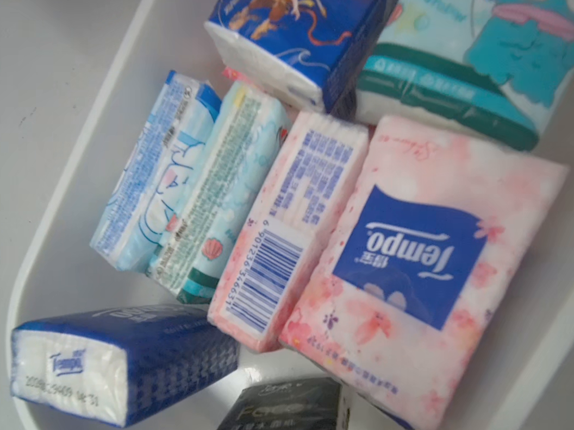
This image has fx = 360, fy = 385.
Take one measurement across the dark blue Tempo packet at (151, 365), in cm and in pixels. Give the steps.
Actual size: about 8.7 cm
Opposite edges: (10, 377), (239, 358)
Size in the image = sqrt((239 - 10)^2 + (377 - 358)^2) = 230 px
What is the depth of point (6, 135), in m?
0.241
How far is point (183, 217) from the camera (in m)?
0.128
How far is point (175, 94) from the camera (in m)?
0.137
